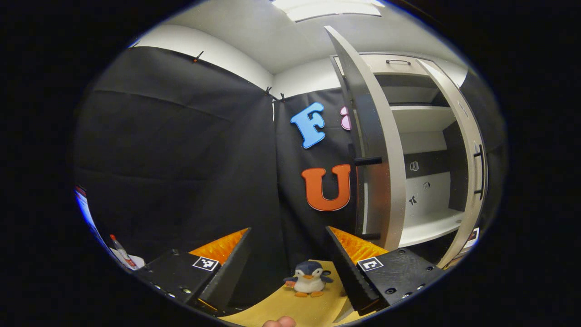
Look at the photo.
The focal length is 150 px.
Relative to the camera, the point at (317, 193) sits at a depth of 91.5 cm.
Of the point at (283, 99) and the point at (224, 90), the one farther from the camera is the point at (283, 99).
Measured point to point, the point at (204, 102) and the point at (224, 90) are 17.2 cm apart.
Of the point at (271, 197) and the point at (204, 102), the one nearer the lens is the point at (204, 102).
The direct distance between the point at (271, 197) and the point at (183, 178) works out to 55.8 cm.
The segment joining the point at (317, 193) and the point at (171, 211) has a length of 81.9 cm.
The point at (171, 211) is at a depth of 39.4 cm.
